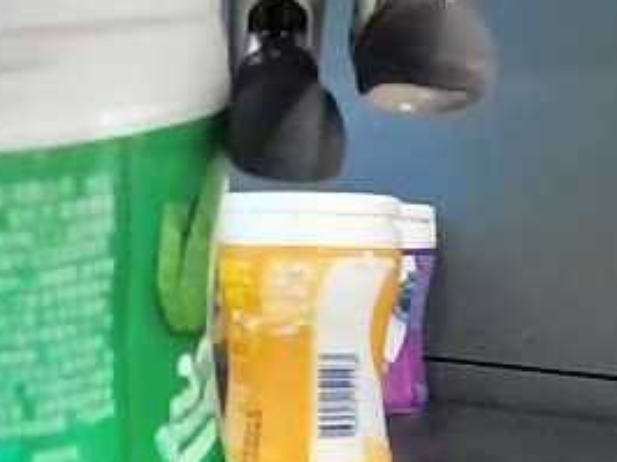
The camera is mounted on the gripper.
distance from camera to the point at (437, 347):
33.6 cm
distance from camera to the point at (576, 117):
31.4 cm
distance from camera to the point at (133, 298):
9.4 cm
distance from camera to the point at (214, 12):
9.8 cm
